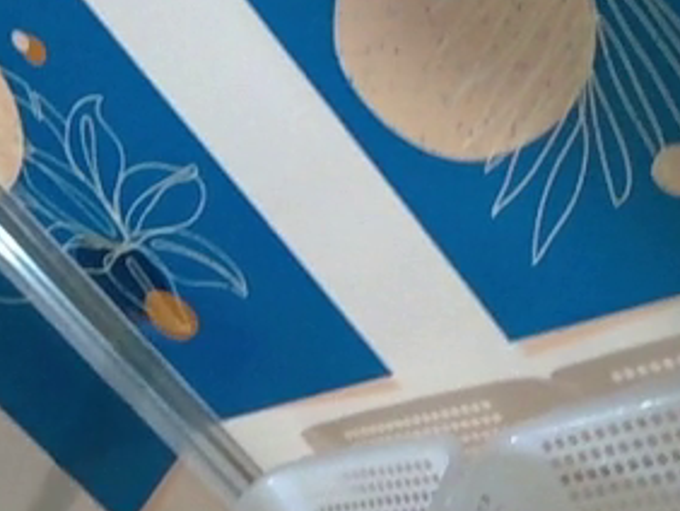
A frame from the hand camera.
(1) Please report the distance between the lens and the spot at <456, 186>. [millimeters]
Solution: Estimated at 662 millimeters.
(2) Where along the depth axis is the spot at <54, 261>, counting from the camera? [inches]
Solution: It's 36.0 inches away.
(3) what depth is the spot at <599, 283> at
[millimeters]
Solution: I'd say 661 millimeters.
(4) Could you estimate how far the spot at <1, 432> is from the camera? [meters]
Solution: The spot at <1, 432> sits about 0.858 meters away.
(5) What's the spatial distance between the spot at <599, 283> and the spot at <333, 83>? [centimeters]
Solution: Around 22.9 centimeters.
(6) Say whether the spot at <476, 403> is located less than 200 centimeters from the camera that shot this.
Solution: Yes
